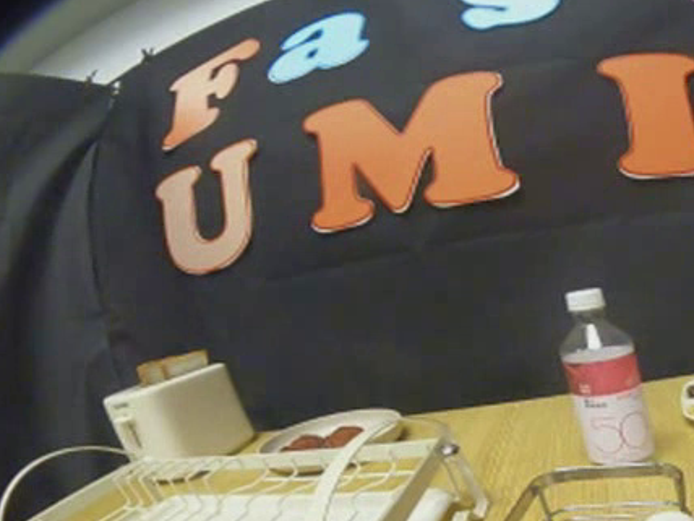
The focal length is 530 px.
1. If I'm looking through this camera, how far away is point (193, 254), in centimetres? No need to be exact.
About 101 cm
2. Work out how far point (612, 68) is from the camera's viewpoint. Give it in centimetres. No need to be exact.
About 67 cm
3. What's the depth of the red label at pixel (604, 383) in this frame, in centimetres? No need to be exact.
About 36 cm
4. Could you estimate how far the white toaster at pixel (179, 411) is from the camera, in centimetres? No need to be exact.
About 68 cm
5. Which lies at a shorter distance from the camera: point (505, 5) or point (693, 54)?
Point (693, 54)
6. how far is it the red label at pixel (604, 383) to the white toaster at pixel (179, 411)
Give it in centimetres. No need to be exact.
About 55 cm
